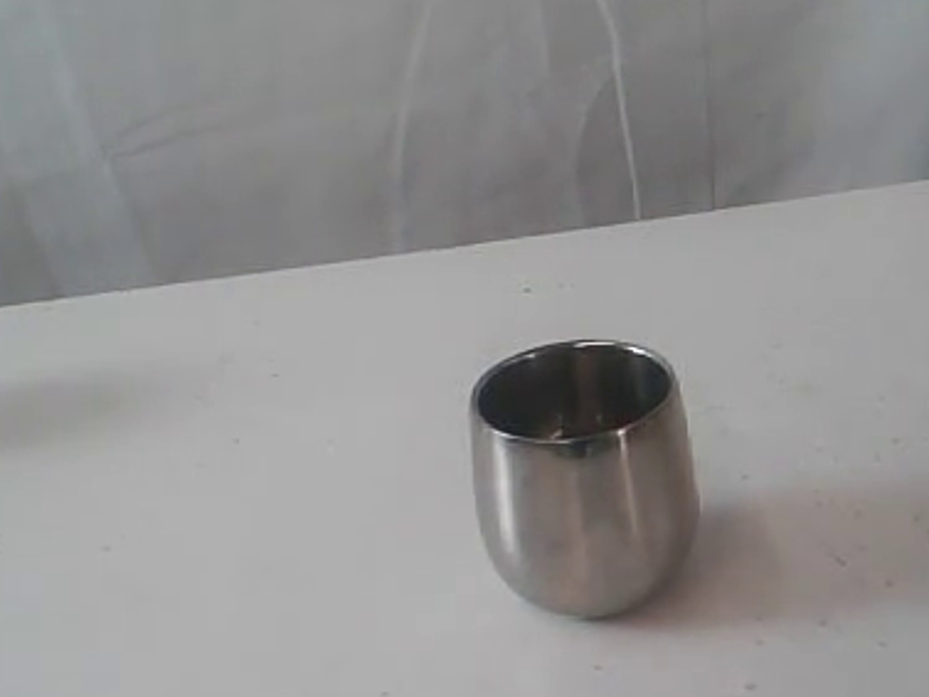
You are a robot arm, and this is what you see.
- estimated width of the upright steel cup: 2.8 in
